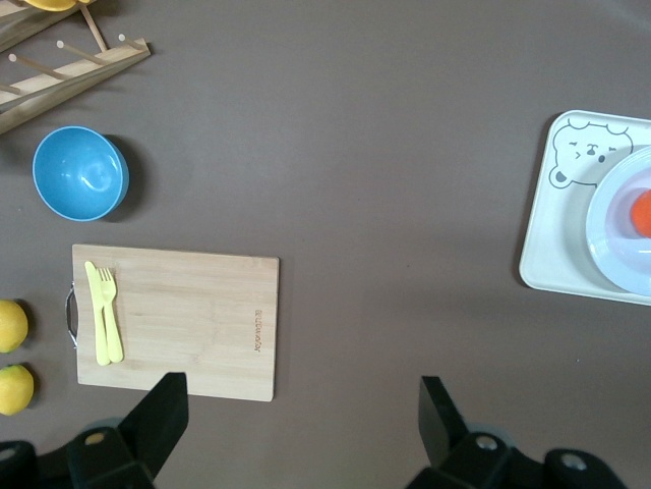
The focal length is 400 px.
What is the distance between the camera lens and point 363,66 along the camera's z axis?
57.2cm

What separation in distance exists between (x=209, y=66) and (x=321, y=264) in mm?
340

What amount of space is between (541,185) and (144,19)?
636 mm

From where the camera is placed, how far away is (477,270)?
609 millimetres

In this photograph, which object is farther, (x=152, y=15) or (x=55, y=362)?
(x=55, y=362)

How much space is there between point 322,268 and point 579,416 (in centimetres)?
48.1

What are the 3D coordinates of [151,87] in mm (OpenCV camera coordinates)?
(-268, -244, 590)

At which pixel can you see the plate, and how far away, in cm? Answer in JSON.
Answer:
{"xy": [615, 229], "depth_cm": 58.8}

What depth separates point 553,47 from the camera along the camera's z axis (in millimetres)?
557

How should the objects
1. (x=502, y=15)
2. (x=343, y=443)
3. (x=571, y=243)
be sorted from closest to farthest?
(x=502, y=15), (x=571, y=243), (x=343, y=443)

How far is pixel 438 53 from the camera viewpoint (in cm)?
56.5

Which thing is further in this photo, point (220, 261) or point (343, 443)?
point (343, 443)

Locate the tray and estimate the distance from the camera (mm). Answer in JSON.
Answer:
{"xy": [570, 225], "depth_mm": 589}

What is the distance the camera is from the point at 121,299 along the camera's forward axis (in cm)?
62.9

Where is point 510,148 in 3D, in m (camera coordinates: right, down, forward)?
(0.269, -0.149, 0.581)

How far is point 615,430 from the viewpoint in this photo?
63.4cm

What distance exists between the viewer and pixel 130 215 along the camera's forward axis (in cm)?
62.0

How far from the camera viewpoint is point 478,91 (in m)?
0.57

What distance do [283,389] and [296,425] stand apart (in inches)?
2.65
